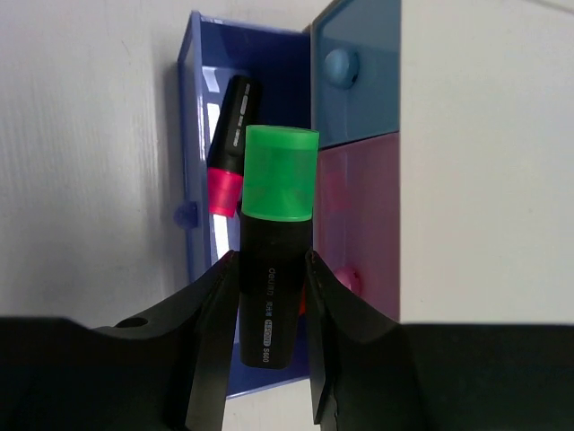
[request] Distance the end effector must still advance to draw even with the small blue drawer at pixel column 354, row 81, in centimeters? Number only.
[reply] 8.4
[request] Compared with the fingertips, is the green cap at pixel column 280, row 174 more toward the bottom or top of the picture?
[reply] Top
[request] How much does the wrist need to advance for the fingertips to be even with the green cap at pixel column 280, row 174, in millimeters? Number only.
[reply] 10
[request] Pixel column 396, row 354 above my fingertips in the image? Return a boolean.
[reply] False
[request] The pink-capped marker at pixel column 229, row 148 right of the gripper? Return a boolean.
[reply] False
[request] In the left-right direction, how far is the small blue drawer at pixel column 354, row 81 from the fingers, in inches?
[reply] 1.6 right
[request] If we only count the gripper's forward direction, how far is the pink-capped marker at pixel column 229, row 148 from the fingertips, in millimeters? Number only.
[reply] 119
